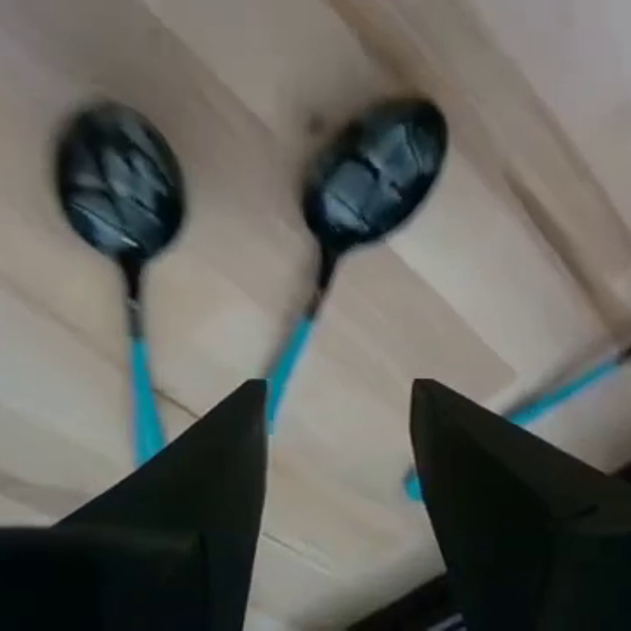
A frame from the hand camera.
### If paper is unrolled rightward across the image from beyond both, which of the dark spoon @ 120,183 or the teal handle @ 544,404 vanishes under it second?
the teal handle

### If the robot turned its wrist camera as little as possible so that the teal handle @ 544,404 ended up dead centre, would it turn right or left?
right

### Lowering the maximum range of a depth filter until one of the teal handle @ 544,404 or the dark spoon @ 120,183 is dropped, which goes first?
the teal handle

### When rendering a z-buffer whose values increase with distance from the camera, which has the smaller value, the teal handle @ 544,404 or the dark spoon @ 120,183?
the dark spoon

